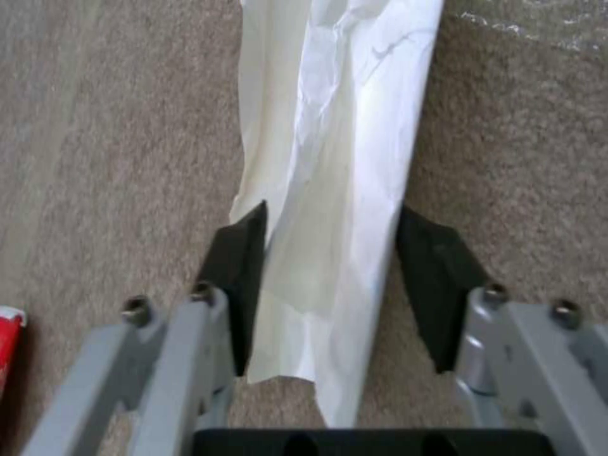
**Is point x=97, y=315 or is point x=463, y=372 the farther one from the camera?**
I'd go with point x=97, y=315.

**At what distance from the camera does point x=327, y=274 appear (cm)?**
I'd say 14.2 cm.

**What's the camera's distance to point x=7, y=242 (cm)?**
Looks like 27.9 cm.

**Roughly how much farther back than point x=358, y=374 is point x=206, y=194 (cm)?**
Estimated 6.4 cm.

